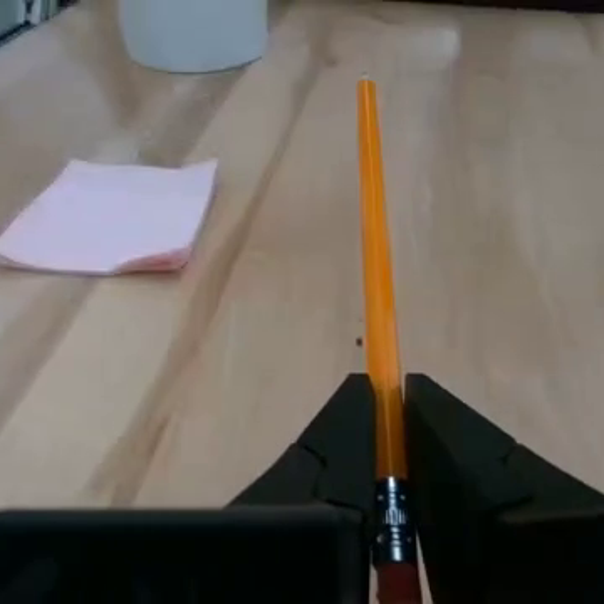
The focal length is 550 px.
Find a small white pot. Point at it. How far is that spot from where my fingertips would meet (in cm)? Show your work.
Where the fingertips would meet: at (384, 397), depth ≈ 10.9 cm
Small white pot: at (188, 36), depth ≈ 33.5 cm
Forward = object depth − fingertip depth = 33.5 − 10.9 = 22.6 cm
Right of the fingertips ≈ -9.9 cm
Down from the fingertips ≈ -18.5 cm
Straight-line distance = √(forward² + right² + down²) = √(22.6² + (-9.9)² + (-18.5)²) = 30.8 cm
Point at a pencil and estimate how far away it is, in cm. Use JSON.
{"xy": [393, 537], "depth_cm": 7.9}
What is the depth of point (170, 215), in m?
0.231
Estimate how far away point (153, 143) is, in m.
0.282
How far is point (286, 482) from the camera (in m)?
0.064
